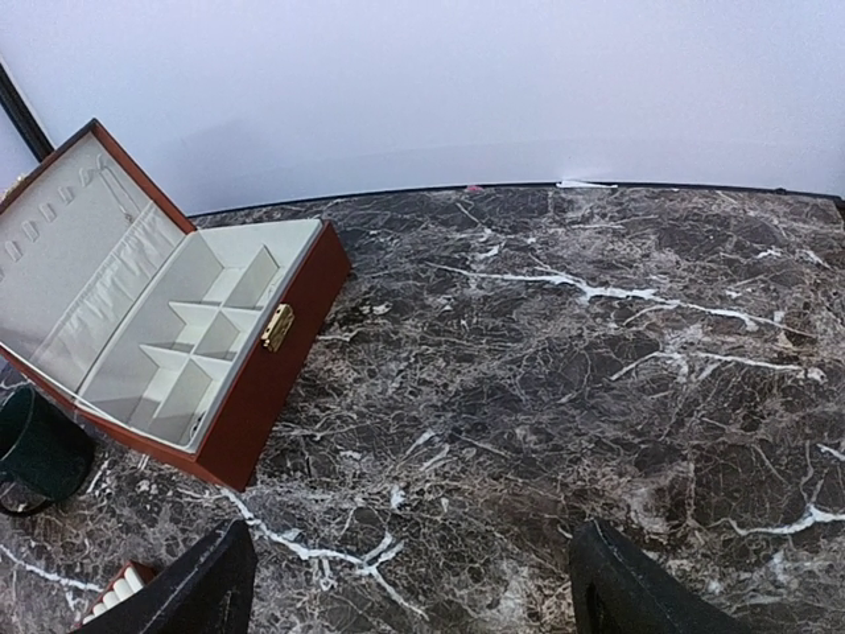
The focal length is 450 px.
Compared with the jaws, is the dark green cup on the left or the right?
left
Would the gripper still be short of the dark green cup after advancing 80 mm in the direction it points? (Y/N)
Y
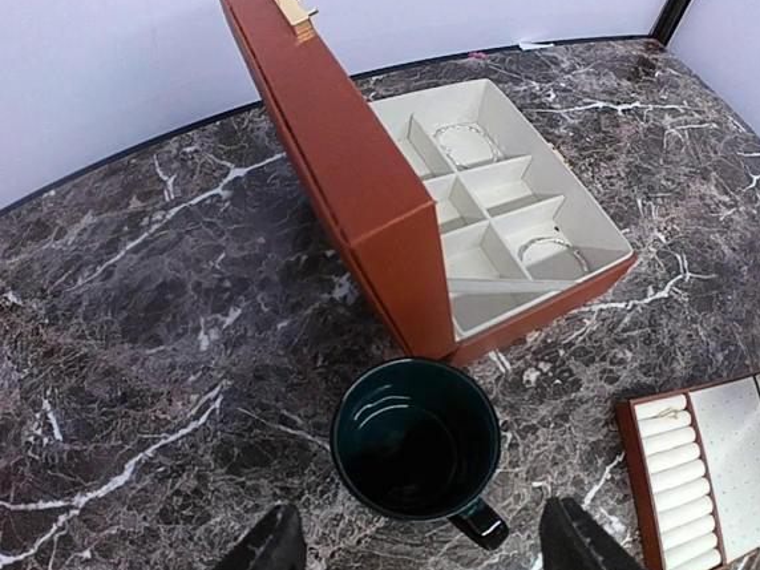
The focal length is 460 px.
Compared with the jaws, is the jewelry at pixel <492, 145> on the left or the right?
right
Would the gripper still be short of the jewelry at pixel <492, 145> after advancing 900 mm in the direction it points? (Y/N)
N
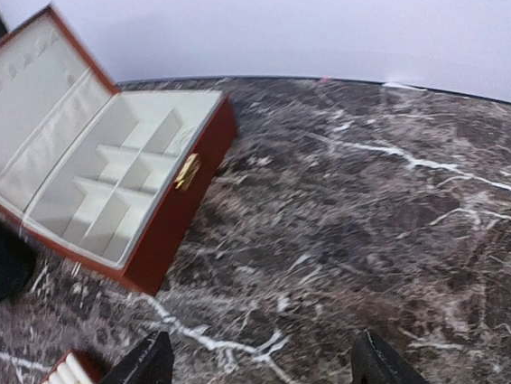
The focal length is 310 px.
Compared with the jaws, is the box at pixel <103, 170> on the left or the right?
left
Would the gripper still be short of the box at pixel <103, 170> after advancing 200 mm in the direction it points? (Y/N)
Y
